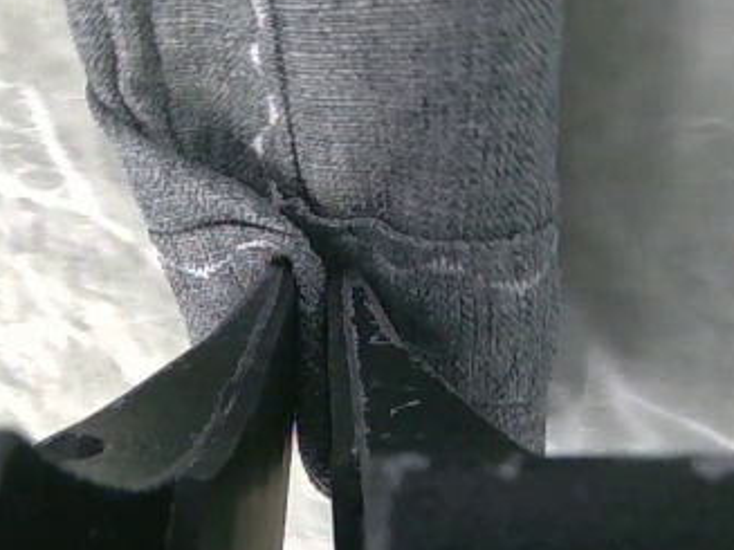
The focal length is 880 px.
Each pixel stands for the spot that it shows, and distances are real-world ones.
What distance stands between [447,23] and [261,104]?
0.033 metres

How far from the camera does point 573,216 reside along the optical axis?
14.0 cm

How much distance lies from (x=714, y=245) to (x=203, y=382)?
0.264ft

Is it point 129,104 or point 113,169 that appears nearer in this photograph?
point 129,104

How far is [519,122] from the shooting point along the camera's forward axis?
0.408 feet

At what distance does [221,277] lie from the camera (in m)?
0.146

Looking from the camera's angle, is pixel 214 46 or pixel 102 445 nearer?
pixel 102 445

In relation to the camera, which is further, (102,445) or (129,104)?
(129,104)

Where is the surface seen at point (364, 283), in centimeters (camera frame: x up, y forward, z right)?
(-0.1, 13.6, 0.0)

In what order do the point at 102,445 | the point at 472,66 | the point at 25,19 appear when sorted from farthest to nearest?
the point at 25,19 > the point at 472,66 > the point at 102,445

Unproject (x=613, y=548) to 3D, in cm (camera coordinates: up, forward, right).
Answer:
(-1.0, 3.3, 0.9)

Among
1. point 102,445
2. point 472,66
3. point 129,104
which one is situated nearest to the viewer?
point 102,445

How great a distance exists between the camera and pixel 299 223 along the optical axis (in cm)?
14.1

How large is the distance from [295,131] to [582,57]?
45 millimetres

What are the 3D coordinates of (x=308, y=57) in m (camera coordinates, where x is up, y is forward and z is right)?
(0.032, 0.128, -0.009)

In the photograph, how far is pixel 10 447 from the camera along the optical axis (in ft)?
0.134

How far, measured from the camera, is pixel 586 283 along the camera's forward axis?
0.144m

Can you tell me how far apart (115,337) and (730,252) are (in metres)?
0.132

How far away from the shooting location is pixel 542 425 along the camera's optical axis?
14.7cm

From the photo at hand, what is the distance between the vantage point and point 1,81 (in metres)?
0.182

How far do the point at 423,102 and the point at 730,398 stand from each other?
6.9 cm

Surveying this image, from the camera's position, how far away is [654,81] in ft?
0.411

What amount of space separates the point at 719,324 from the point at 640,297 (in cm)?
1.2
